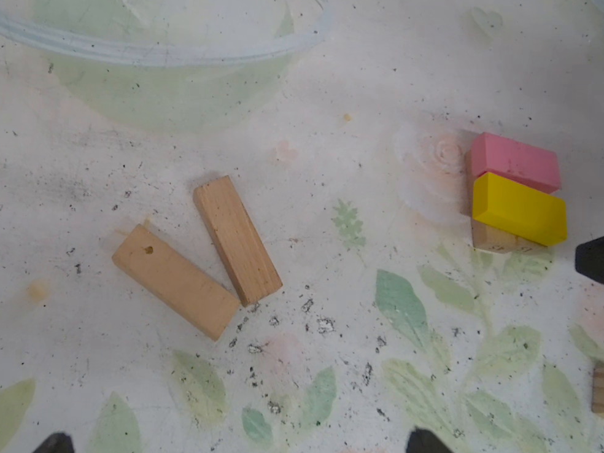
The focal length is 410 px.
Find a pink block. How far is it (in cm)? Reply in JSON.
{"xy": [522, 163], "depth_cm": 29.9}
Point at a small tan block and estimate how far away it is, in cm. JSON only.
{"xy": [145, 258], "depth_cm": 24.0}
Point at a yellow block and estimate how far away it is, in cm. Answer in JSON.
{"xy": [509, 207], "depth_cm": 28.3}
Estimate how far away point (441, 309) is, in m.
0.280
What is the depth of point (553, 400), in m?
0.273
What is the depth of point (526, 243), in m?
0.294
